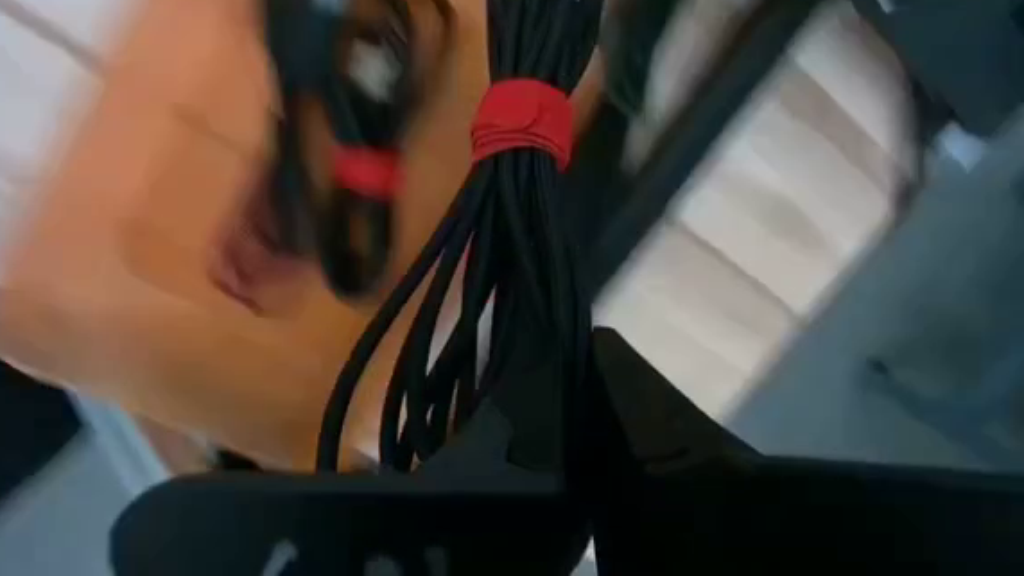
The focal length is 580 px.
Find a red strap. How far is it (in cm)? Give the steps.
Location: (522, 119)
Endpoints: (476, 118), (571, 126)
Size in pixels = sqrt((571 - 476)^2 + (126 - 118)^2) = 95 px
Real size: about 1.8 cm
Depth = focal length * real size / size in pixels = 580 * 1.8 / 95 = 11.0 cm
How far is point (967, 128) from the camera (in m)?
0.28
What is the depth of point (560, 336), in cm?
9.2
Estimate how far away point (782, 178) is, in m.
0.30
